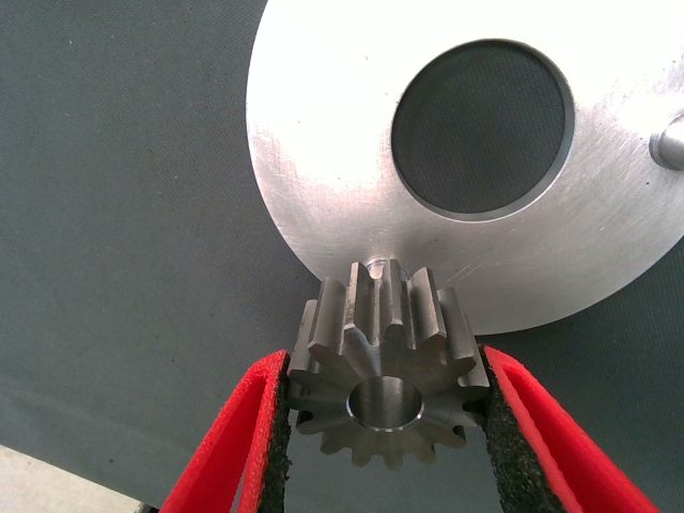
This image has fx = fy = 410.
Q1. Is the steel planetary gear positioned on the right or on the left of the disc, as seen in the image?
A1. left

Q2. Considering only the vertical axis of the image, is the steel planetary gear down or up from the disc?
A2. down

Q3. Is the disc closer to the camera or farther from it than the steel planetary gear?
A3. farther

Q4. If the fingers spread to 8 cm, is the steel planetary gear too wide for them? Reply YES or NO.
A4. NO

